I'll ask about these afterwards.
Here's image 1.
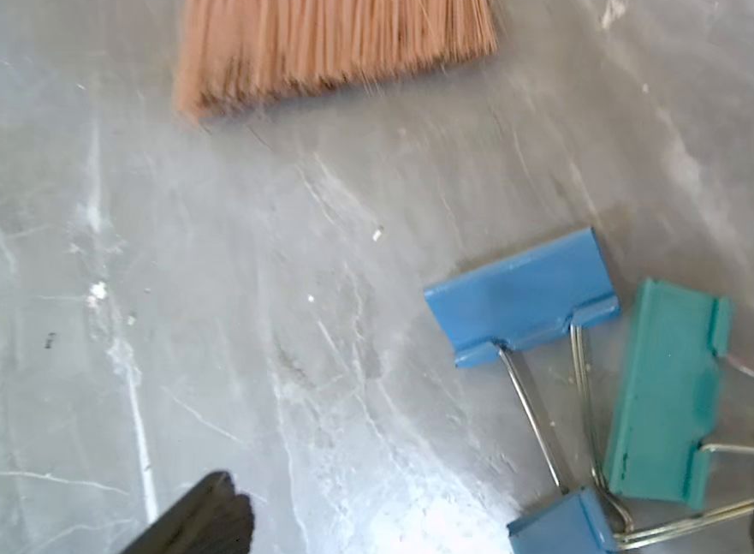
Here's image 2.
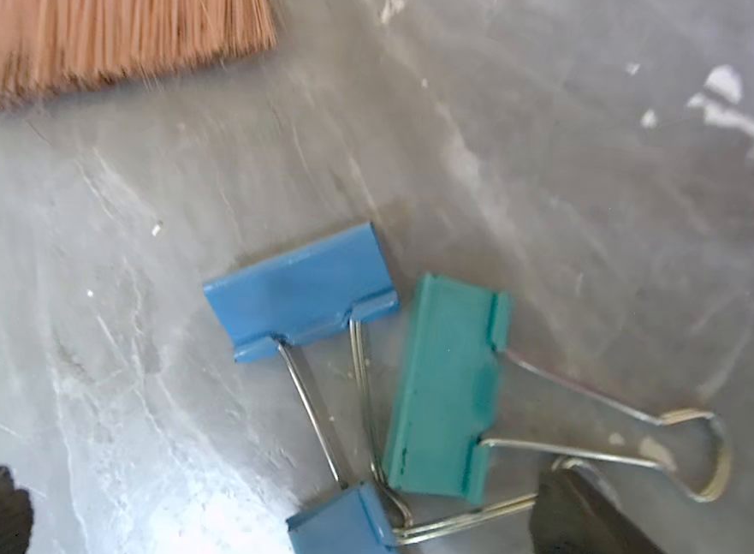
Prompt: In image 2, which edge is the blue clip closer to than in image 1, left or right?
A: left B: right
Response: A

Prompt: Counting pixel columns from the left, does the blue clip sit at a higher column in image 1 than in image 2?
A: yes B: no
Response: A

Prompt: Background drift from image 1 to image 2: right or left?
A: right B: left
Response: B

